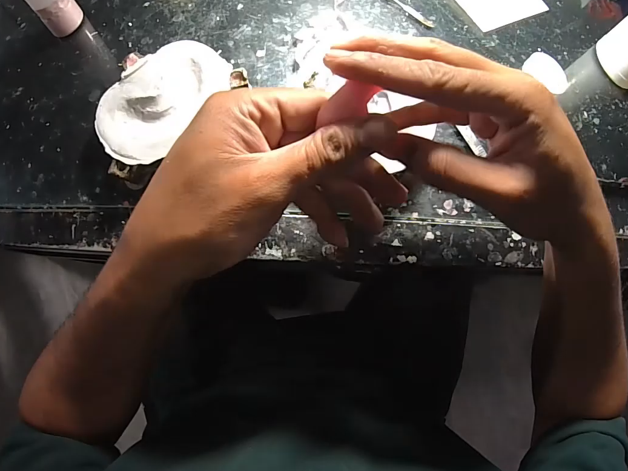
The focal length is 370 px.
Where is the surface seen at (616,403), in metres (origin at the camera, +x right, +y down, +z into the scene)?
(0.255, 0.139, 0.211)

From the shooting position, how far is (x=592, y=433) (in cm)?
20.4

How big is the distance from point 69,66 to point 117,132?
13.2cm

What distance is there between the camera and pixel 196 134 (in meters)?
0.155

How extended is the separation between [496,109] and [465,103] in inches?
0.56

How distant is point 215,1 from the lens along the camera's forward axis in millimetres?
284

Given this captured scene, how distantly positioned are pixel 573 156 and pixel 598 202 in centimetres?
3.9

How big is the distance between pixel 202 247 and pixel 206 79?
14.9 centimetres

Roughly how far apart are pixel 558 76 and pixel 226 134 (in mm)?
316

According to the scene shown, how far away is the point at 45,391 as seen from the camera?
20.0cm

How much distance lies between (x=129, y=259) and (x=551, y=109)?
0.203 m

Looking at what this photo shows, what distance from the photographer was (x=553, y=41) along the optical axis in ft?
0.990

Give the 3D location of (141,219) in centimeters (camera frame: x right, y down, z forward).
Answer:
(-7.8, -0.7, 15.7)

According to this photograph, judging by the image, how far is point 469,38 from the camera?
29.4cm

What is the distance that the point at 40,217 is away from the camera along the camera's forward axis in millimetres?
253

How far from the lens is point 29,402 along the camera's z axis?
0.658 feet

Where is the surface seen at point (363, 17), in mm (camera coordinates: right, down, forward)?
(45, -194, 289)

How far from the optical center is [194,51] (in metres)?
0.245
